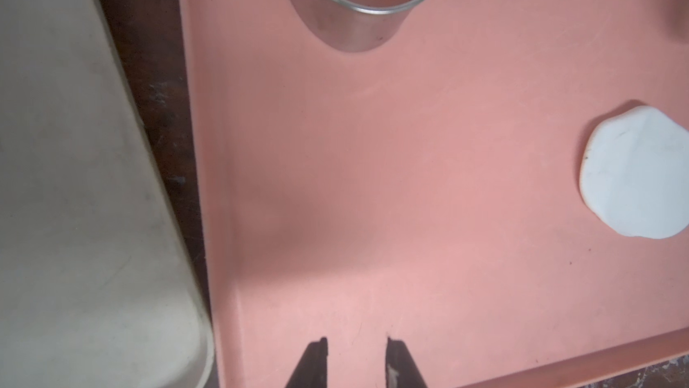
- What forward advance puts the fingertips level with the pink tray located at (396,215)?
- 67 millimeters
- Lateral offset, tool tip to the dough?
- 194 millimeters right
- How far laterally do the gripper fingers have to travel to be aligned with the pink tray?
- 22 millimeters right
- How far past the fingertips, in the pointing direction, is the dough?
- 110 millimeters
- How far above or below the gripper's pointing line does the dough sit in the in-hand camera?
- 25 millimeters up
